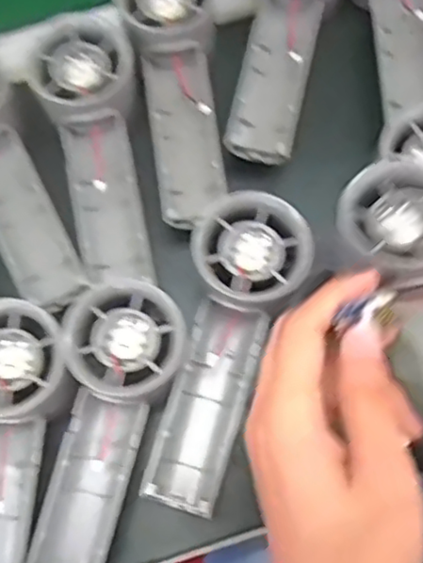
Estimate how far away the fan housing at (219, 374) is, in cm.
32.7
